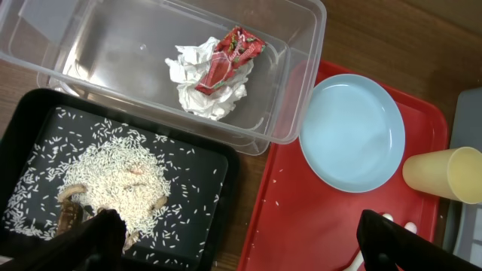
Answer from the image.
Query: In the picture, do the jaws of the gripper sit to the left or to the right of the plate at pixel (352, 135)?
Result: left
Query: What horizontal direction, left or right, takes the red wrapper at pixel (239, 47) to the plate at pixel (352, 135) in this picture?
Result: right
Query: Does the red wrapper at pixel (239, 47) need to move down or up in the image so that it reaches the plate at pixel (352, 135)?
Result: down
